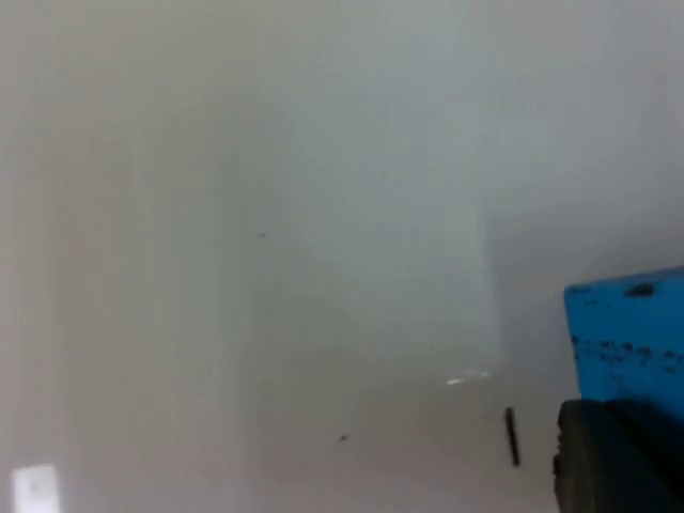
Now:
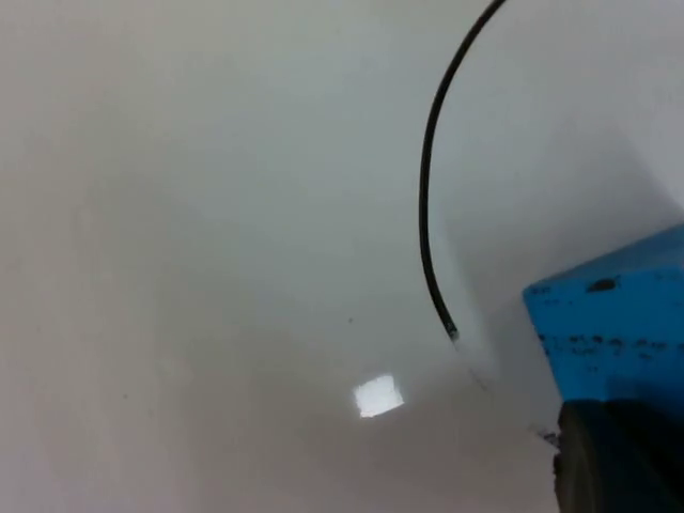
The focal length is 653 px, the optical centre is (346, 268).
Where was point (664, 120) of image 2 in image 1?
out of view
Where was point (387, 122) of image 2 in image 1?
out of view
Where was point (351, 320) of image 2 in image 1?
out of view
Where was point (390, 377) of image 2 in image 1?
out of view
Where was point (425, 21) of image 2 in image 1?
out of view
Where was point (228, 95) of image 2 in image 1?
out of view
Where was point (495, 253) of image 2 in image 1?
out of view
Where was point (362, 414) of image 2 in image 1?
out of view
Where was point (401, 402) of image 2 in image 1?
out of view
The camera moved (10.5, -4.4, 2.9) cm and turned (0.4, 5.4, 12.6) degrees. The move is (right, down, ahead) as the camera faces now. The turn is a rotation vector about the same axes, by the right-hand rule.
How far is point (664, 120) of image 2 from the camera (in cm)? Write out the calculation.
Same point in image 1: out of view, so can't triangulate
Depth by eye ~ 16.5 cm
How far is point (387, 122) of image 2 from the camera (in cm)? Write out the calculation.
Same point in image 1: out of view, so can't triangulate
Depth by eye ~ 15.0 cm
